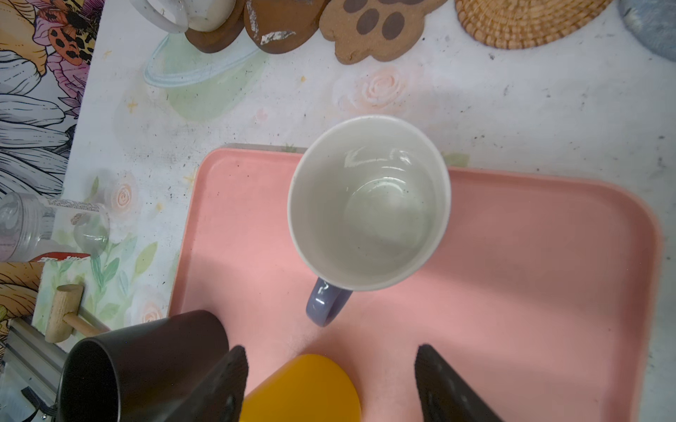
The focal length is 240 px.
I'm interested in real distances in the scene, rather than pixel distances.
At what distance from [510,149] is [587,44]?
0.266 ft

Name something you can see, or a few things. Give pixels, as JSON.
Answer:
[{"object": "clear glass jar", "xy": [48, 226]}, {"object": "lavender", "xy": [369, 200]}]

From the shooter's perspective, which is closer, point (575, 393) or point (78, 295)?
point (575, 393)

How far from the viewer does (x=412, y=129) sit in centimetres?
11.7

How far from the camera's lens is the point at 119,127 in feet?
1.208

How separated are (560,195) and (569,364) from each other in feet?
0.338

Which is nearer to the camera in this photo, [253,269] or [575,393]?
[575,393]

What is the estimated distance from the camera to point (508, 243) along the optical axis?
6.69 inches

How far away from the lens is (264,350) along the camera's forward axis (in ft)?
0.762

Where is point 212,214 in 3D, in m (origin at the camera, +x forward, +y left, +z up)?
(0.275, 0.138, 0.010)

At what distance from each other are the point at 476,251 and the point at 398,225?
5.9 centimetres

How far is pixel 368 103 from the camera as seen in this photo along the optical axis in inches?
8.79

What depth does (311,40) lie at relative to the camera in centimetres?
25.4

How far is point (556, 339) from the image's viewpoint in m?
0.155

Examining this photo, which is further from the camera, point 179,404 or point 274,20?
point 274,20

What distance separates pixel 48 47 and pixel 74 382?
1.830ft

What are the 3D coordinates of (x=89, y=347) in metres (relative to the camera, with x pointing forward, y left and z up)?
(0.188, 0.193, -0.092)

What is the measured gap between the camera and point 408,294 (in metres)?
0.191
